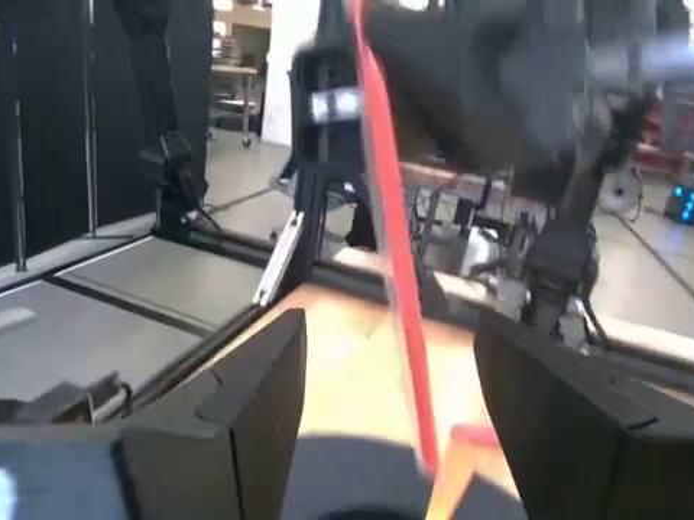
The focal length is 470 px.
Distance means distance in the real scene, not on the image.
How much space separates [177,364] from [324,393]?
172 millimetres

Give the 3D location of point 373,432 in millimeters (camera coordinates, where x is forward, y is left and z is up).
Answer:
(498, -28, -183)

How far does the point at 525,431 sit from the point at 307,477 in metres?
0.37

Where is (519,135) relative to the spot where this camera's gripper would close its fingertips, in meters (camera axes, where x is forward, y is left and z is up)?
(0.063, -0.055, 0.064)

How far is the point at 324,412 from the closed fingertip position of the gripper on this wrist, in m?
0.43

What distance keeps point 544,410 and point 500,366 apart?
1.6cm

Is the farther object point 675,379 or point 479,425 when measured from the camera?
point 675,379

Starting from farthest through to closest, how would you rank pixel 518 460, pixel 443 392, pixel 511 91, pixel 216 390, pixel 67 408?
pixel 443 392 → pixel 67 408 → pixel 511 91 → pixel 518 460 → pixel 216 390

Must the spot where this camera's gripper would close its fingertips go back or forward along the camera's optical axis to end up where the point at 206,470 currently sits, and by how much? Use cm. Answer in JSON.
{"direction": "back", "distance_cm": 5.1}

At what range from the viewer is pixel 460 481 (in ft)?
1.48

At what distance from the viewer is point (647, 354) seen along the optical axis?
0.76m

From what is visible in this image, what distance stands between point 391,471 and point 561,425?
400mm

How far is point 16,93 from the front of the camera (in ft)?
6.74

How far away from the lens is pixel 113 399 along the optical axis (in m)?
0.43

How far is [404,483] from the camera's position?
16.72 inches

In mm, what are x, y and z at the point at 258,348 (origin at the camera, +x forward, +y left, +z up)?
(83, 16, -16)

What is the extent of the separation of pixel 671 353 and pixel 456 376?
1.350 feet

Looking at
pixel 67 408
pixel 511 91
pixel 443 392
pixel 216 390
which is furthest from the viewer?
pixel 443 392

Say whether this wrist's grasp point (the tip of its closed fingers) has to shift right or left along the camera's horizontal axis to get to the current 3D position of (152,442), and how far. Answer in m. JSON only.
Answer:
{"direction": "left", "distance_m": 0.027}

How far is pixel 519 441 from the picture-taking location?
8.7cm

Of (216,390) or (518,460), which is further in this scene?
(518,460)

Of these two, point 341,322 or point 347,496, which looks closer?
point 347,496

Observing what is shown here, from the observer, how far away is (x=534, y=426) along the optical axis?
0.267ft

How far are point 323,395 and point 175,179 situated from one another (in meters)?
0.52

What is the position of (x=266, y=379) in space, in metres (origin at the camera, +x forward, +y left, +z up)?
(0.074, 0.013, -0.019)

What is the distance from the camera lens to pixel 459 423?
21.07 inches

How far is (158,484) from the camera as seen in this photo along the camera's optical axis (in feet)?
0.15
